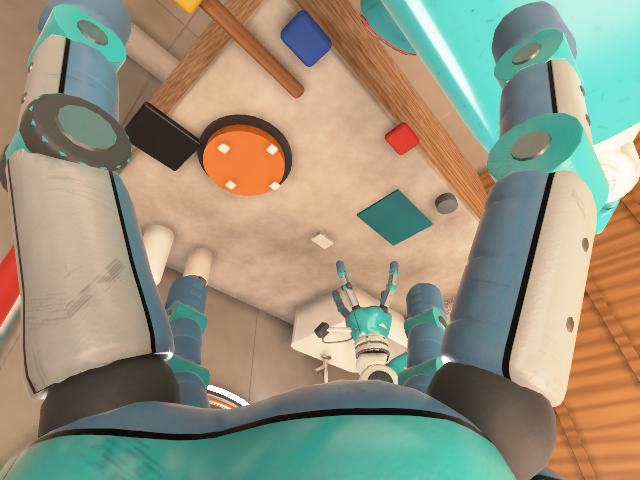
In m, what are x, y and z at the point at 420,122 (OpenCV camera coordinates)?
(0.264, -0.309, 0.949)

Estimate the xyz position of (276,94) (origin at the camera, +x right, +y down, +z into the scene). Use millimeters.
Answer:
(-77, -259, 643)

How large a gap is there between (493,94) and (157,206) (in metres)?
0.749

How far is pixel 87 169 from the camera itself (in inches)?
2.12

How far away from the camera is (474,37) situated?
28.3cm

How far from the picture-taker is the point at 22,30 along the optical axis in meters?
1.023

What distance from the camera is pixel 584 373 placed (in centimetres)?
120.3

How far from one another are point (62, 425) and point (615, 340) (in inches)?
60.75

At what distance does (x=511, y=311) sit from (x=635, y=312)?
5.057ft

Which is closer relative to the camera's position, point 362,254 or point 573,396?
point 362,254

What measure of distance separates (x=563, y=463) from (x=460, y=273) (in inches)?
27.27

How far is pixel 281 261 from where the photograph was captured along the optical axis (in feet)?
3.337

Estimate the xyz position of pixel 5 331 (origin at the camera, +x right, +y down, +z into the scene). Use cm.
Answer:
(-36.1, 10.5, 41.5)

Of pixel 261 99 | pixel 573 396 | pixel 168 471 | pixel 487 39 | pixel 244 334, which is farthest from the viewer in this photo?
pixel 573 396

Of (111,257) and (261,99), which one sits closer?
(111,257)

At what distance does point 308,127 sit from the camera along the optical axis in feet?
2.279

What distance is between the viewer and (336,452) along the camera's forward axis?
30mm

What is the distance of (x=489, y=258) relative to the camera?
53mm

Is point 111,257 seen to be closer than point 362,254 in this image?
Yes

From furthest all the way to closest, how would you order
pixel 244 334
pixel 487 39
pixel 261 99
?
pixel 244 334 → pixel 261 99 → pixel 487 39

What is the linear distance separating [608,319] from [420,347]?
145.7cm

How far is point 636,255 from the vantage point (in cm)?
125.9

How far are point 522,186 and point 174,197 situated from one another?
854 mm
